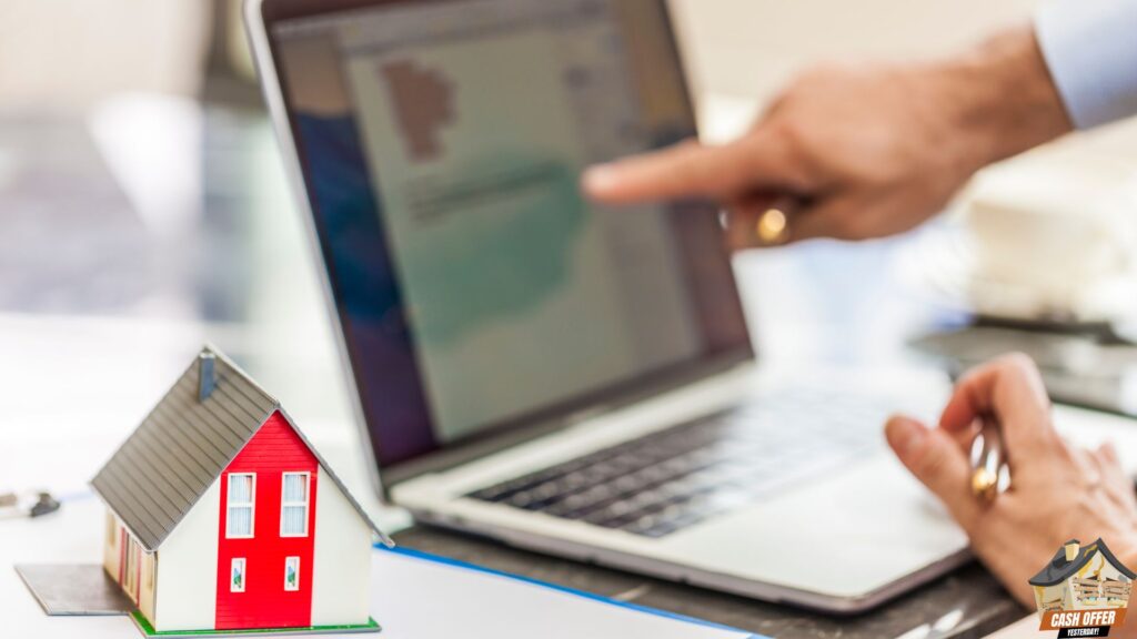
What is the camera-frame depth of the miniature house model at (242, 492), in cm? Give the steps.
Edges: (103, 543), (394, 543)
Physical span parallel to the image plane: about 9.6 cm
Span in the image = 394 - 103 = 291 px
Focal length: about 2890 px
Distance from the camera = focal length * physical span / span in the image = 2890 * 9.6 / 291 = 95.3 cm
